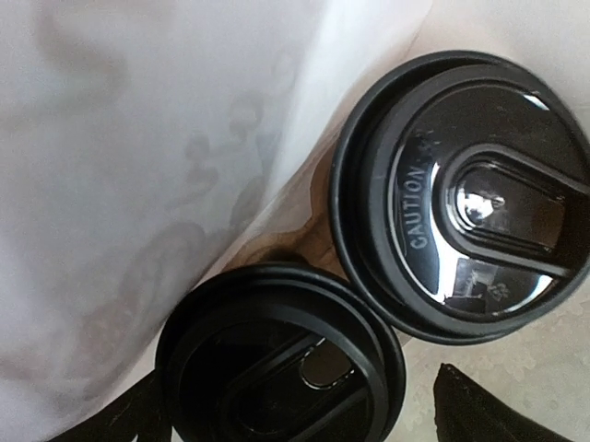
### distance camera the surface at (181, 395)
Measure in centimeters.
About 8.7cm

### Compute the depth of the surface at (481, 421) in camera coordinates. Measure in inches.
About 2.4in

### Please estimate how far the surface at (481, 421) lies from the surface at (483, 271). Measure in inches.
About 1.8in

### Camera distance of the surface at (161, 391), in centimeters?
About 8.5cm

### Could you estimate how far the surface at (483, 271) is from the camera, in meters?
About 0.085m

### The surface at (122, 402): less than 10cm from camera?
Yes

